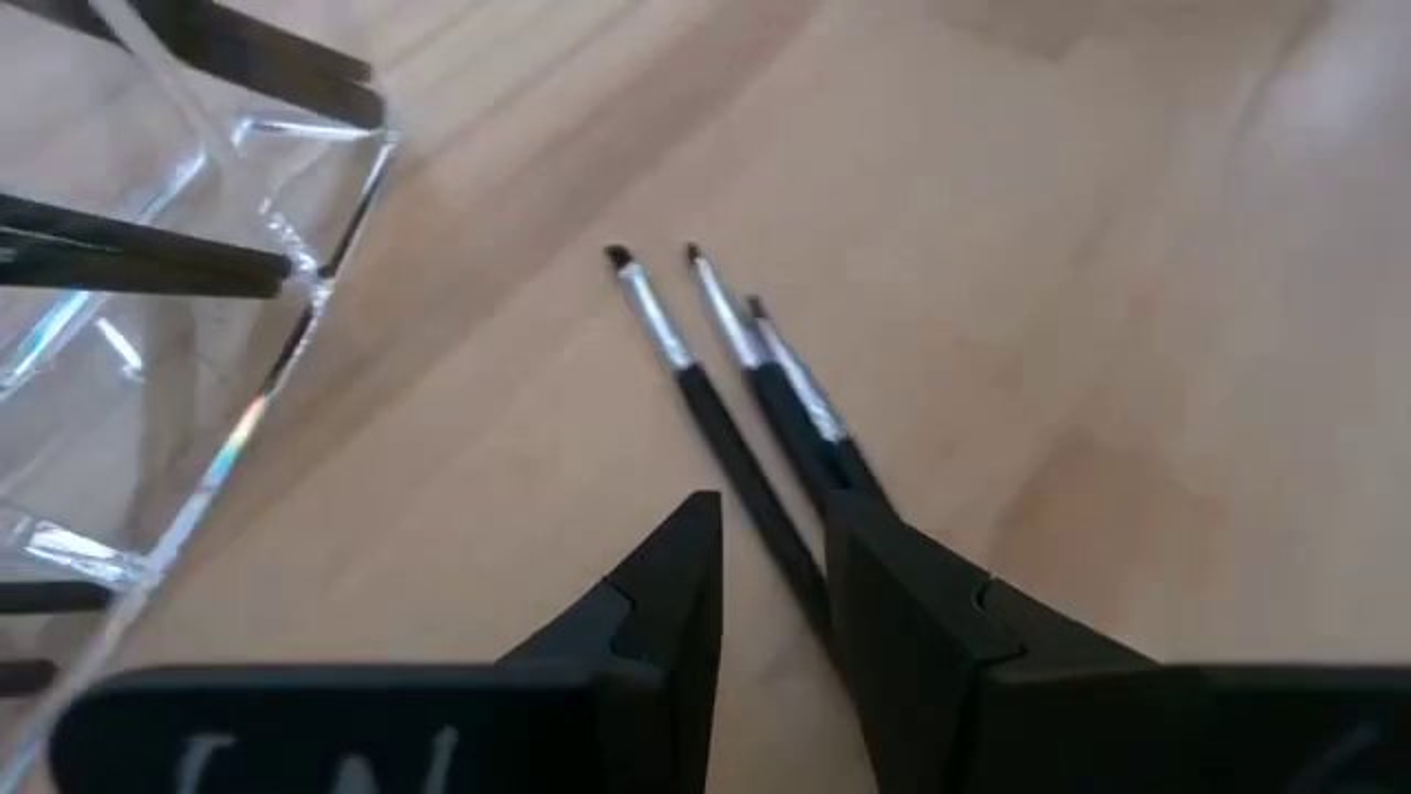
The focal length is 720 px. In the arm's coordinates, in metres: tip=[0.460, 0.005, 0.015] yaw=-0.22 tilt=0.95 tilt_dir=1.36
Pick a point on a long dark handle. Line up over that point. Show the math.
Long dark handle: at (777, 528)
Going straight down, the gripper lands at: (770, 573)
Error right in the picture: about 0.001 m
Error up in the picture: about 0.007 m
Picture right, in the arm's axes = (cos(yaw), sin(yaw)) = (cos(-0.22), sin(-0.22)) = (0.976, -0.218)
Picture up, in the arm's axes = (-sin(yaw), cos(yaw)) = (0.218, 0.976)
Move = error right * picture right + error up * picture up = 0.001 * (0.976, -0.218) + 0.007 * (0.218, 0.976) = (0.003, 0.007) m
Target = tip + move = (0.460, 0.005) + (0.003, 0.007) = (0.463, 0.012) m
Distance to move = sqrt(0.003^2 + 0.007^2) = 0.008 m
Lined up already (within 0.02 m)? 0.008 < 0.02, so yes
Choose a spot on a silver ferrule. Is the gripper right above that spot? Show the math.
Silver ferrule: at (649, 309)
Going straight down, the gripper lands at: (770, 573)
Error right in the picture: about -0.023 m
Error up in the picture: about 0.058 m
Picture right, in the arm's axes = (cos(yaw), sin(yaw)) = (cos(-0.22), sin(-0.22)) = (0.976, -0.218)
Picture up, in the arm's axes = (-sin(yaw), cos(yaw)) = (0.218, 0.976)
Move = error right * picture right + error up * picture up = -0.023 * (0.976, -0.218) + 0.058 * (0.218, 0.976) = (-0.010, 0.062) m
Target = tip + move = (0.460, 0.005) + (-0.010, 0.062) = (0.450, 0.067) m
Distance to move = sqrt((-0.010)^2 + 0.062^2) = 0.063 m
Lined up (within 0.02 m)? 0.063 >= 0.02, so no
